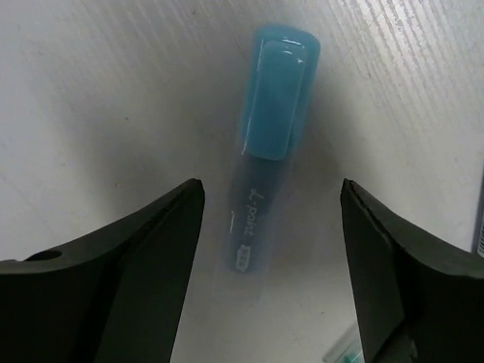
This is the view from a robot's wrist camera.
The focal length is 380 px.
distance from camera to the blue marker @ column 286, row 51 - 0.125 m
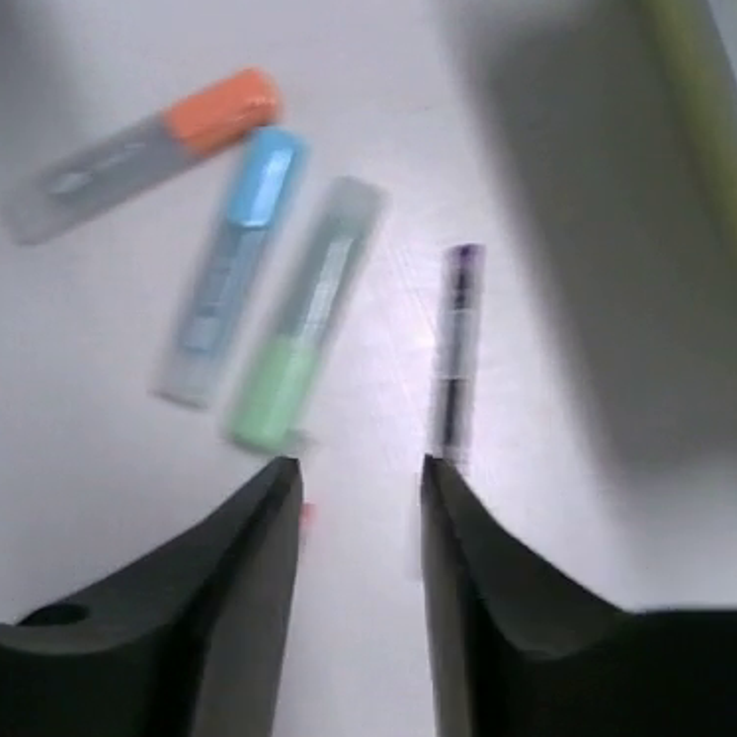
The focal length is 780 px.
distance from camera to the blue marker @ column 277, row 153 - 0.316 m
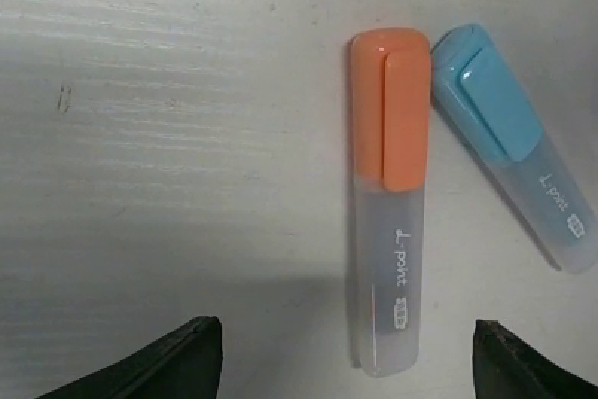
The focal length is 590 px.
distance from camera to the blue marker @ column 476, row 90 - 0.176 m
